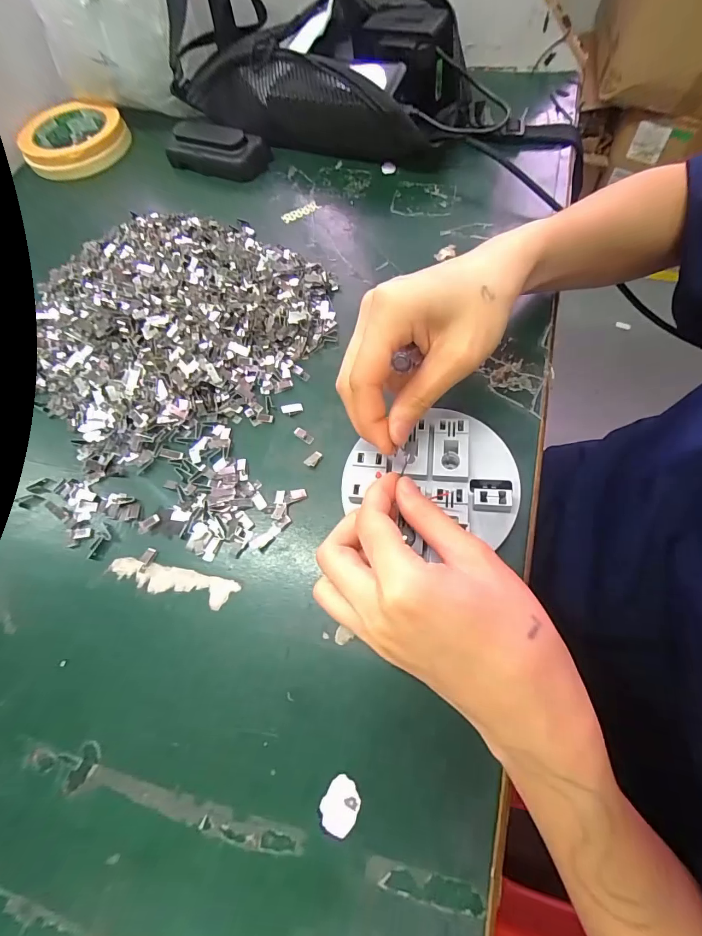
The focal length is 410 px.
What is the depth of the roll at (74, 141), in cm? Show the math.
Edge pixels: (16, 141), (132, 141)
Actual size: about 12.8 cm
Size in the image = 132 - 16 = 116 px
Depth = focal length * actual size / size in the image = 410 * 12.8 / 116 = 45.2 cm
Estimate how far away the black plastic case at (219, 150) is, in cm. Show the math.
Edge pixels: (171, 137), (267, 168)
Actual size: about 10.2 cm
Size in the image = sqrt((267 - 171)^2 + (168 - 137)^2) = 101 px
Depth = focal length * actual size / size in the image = 410 * 10.2 / 101 = 41.4 cm
